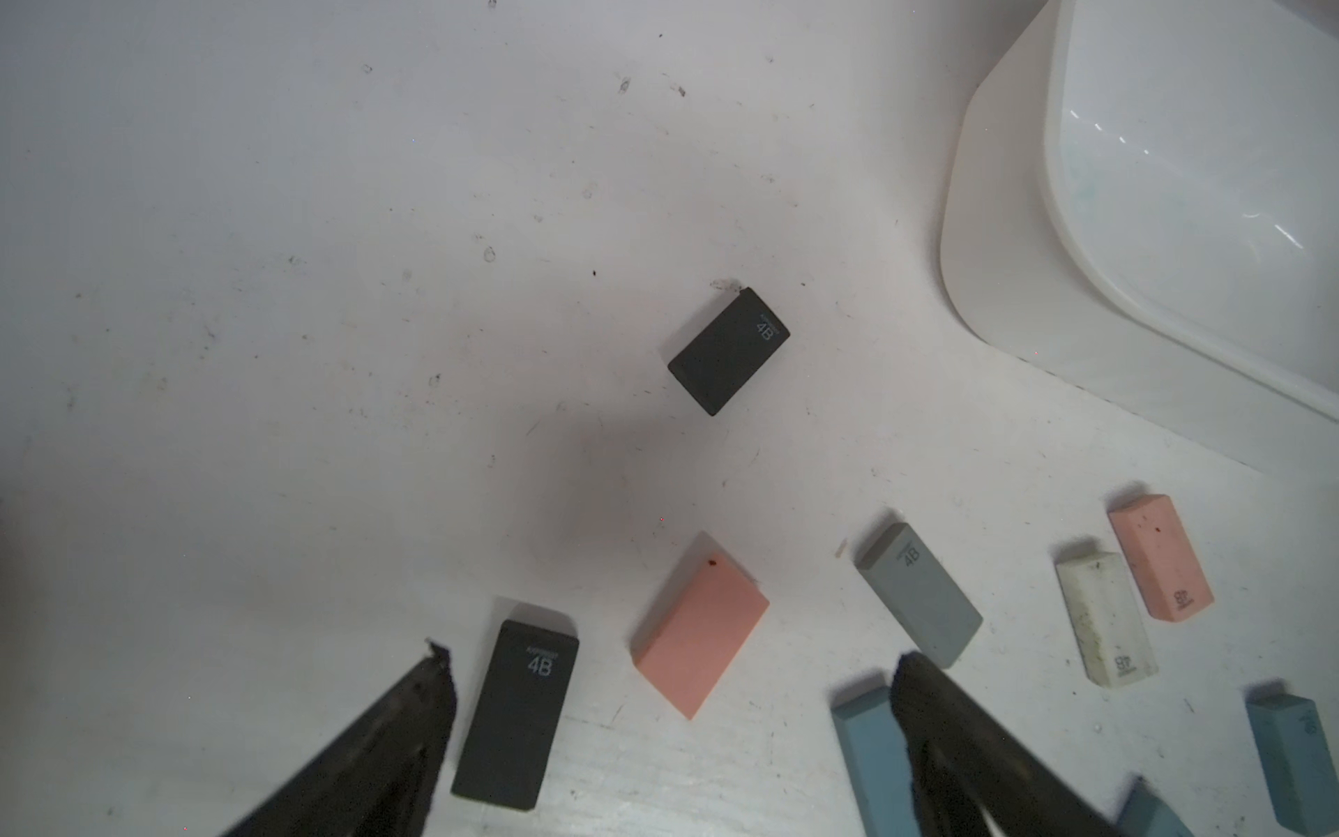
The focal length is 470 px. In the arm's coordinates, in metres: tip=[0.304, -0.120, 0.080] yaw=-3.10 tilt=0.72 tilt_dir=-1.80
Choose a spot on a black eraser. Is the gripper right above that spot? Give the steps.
Black eraser: pixel (727, 353)
Going straight down, the gripper lands at: (621, 611)
Offset right in the image ≈ 0.037 m
Offset up in the image ≈ 0.087 m
Image right, in the arm's axes = (cos(yaw), sin(yaw)) = (cos(-3.10), sin(-3.10)) = (-0.999, -0.042)
Image up, in the arm's axes = (-sin(yaw), cos(yaw)) = (0.042, -0.999)
Move = offset right × image right + offset up × image up = 0.037 × (-0.999, -0.042) + 0.087 × (0.042, -0.999) = (-0.033, -0.088) m
New position = tip + move = (0.304, -0.120) + (-0.033, -0.088) = (0.271, -0.208) m
Distance to move = √((-0.033)² + (-0.088)²) = 0.094 m
Lined up (within 0.02 m)? 0.094 ≥ 0.02, so no
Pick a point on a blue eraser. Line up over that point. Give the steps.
Blue eraser: pixel (872, 736)
Going straight down, the gripper lands at: (621, 611)
Offset right in the image ≈ 0.084 m
Offset up in the image ≈ -0.039 m
Image right, in the arm's axes = (cos(yaw), sin(yaw)) = (cos(-3.10), sin(-3.10)) = (-0.999, -0.042)
Image up, in the arm's axes = (-sin(yaw), cos(yaw)) = (0.042, -0.999)
Move = offset right × image right + offset up × image up = 0.084 × (-0.999, -0.042) + (-0.039) × (0.042, -0.999) = (-0.086, 0.035) m
New position = tip + move = (0.304, -0.120) + (-0.086, 0.035) = (0.218, -0.085) m
Distance to move = √((-0.086)² + 0.035²) = 0.093 m
Already lined up (within 0.02 m)? 0.093 ≥ 0.02, so no
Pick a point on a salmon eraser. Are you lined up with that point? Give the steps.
Salmon eraser: pixel (1151, 533)
Going straight down, the gripper lands at: (621, 611)
Offset right in the image ≈ 0.222 m
Offset up in the image ≈ 0.023 m
Image right, in the arm's axes = (cos(yaw), sin(yaw)) = (cos(-3.10), sin(-3.10)) = (-0.999, -0.042)
Image up, in the arm's axes = (-sin(yaw), cos(yaw)) = (0.042, -0.999)
Move = offset right × image right + offset up × image up = 0.222 × (-0.999, -0.042) + 0.023 × (0.042, -0.999) = (-0.221, -0.032) m
New position = tip + move = (0.304, -0.120) + (-0.221, -0.032) = (0.083, -0.152) m
Distance to move = √((-0.221)² + (-0.032)²) = 0.223 m
Lined up (within 0.02 m)? 0.223 ≥ 0.02, so no
